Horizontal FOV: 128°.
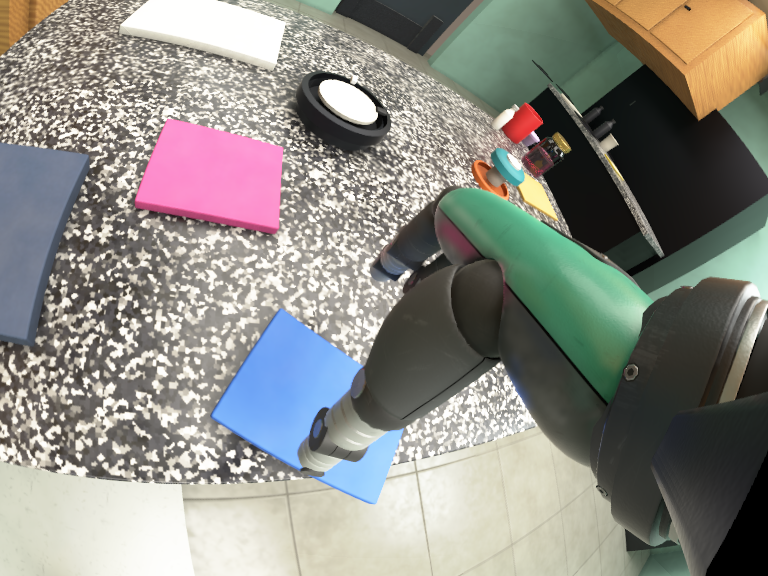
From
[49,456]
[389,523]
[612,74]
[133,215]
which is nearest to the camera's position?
[49,456]

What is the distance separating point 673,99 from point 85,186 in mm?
3272

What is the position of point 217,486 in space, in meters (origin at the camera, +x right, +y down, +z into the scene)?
(-0.465, 0.555, 0.773)

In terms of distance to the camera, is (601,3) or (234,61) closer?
(234,61)

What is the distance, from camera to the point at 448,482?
3.954 ft

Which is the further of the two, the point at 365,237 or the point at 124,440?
the point at 365,237

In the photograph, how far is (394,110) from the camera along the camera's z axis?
54.0 centimetres

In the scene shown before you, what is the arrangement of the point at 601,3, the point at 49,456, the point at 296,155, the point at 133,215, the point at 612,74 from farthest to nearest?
the point at 612,74
the point at 601,3
the point at 296,155
the point at 133,215
the point at 49,456

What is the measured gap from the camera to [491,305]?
0.091m

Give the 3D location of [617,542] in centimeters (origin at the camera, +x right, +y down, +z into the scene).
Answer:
(180.6, 196.8, 170.3)

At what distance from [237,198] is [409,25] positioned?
3990 millimetres

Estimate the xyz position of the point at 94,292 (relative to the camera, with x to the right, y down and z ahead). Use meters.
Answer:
(-0.205, 0.003, 0.184)

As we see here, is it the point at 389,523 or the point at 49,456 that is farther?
the point at 389,523

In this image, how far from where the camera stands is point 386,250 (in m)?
0.214

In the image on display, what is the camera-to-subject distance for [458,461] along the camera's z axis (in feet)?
4.195

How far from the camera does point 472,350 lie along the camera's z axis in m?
0.096

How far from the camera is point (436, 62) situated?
10.990 ft

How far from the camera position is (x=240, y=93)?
13.75 inches

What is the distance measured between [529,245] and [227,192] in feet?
0.868

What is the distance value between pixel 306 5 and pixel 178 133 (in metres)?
3.483

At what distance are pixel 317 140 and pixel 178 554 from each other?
76.0 centimetres

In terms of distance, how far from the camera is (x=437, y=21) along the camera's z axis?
2.990 meters

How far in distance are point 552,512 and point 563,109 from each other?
2.650 metres
